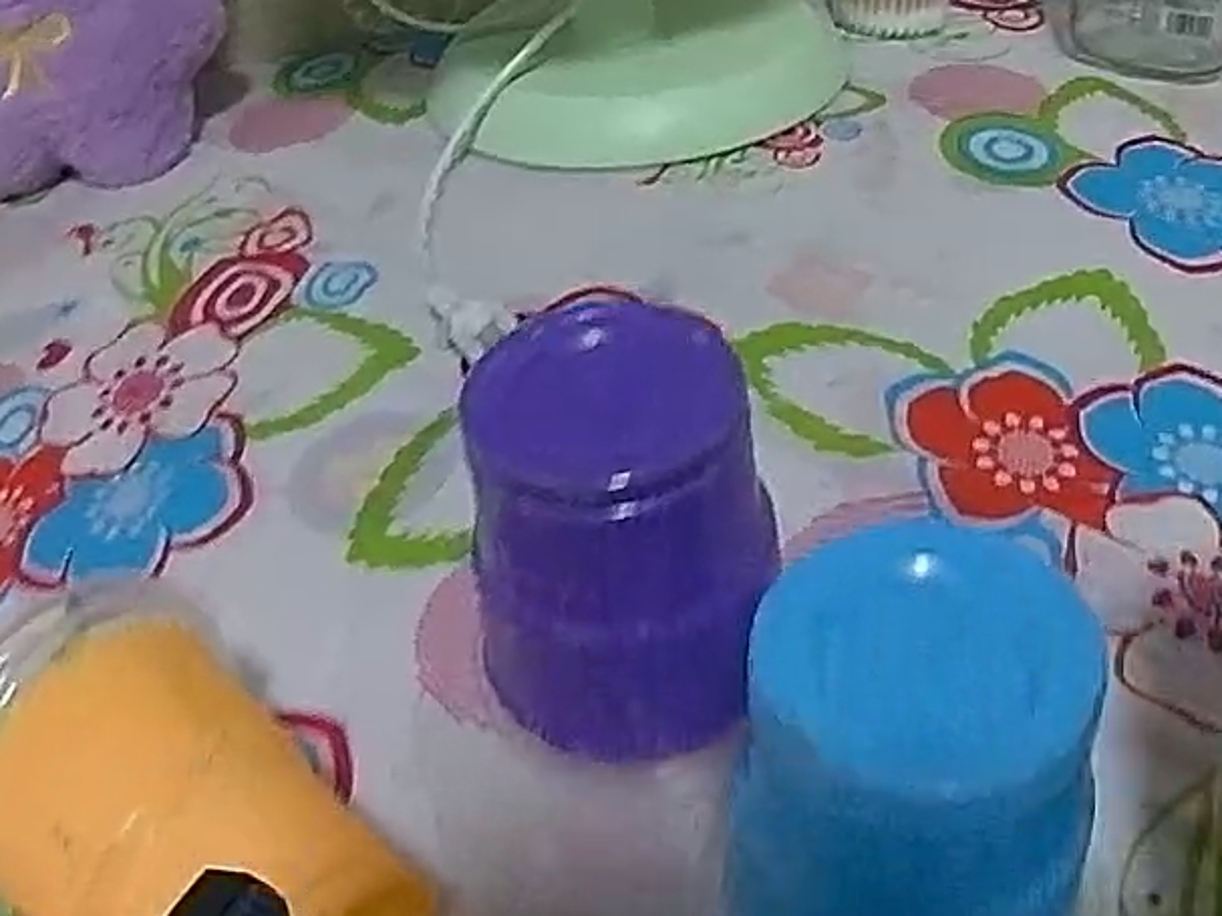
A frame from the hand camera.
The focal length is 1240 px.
What is the true length of the purple cup at column 623, row 516, not its size in pixels (metres)? Roughly is fine. Leave out the unit.
0.09
Let me know the depth of the purple plush toy. (in metres) Roughly is fine. Leave out the unit.
0.41
Tell me if the purple cup at column 623, row 516 would slide into a 0.03m opening without touching the sides. (yes/no)
no
